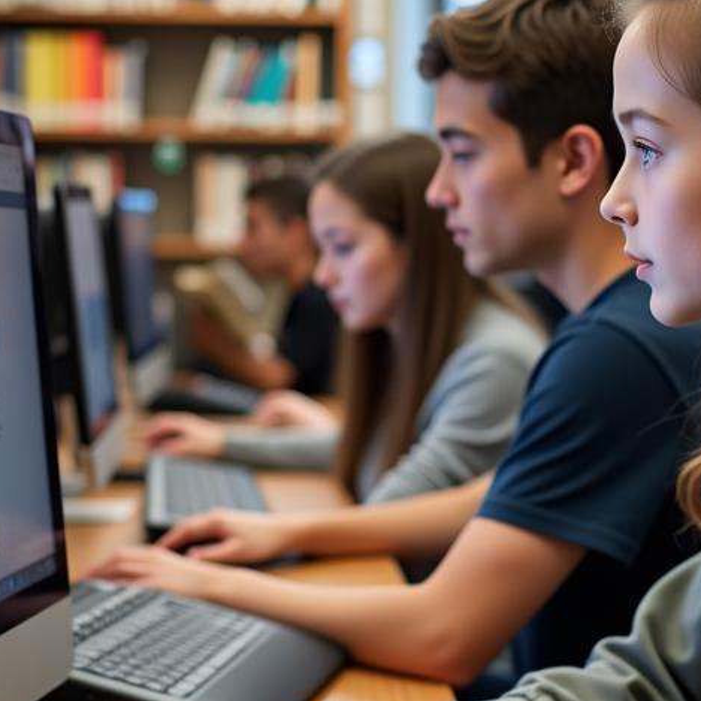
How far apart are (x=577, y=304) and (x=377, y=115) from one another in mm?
4137

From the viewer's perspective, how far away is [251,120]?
5.60m

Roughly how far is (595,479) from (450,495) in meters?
0.54

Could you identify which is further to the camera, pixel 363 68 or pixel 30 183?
pixel 363 68

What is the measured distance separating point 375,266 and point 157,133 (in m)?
3.34

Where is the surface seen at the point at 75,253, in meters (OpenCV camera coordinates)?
(-0.38, -0.14, 2.29)

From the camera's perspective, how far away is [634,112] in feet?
3.35

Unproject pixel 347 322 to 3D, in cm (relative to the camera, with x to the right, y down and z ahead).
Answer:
(0, -4, 245)

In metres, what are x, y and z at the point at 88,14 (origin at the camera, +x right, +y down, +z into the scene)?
(-0.88, -1.14, 5.54)

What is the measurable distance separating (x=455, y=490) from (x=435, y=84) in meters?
0.49

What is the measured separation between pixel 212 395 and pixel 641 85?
9.23 ft

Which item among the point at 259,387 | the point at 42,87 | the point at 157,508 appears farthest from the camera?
the point at 42,87

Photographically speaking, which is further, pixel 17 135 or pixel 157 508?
pixel 157 508

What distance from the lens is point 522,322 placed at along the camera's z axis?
2223mm

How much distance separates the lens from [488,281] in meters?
2.28

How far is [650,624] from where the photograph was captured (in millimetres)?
1213

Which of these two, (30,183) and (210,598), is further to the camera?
(210,598)

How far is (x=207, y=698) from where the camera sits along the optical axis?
3.94 feet

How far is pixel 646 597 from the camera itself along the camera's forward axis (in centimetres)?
126

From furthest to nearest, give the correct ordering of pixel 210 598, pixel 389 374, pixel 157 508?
pixel 389 374 > pixel 157 508 > pixel 210 598

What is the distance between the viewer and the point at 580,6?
1700mm

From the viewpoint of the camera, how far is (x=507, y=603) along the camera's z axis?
1393mm

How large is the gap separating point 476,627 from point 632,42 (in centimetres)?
57
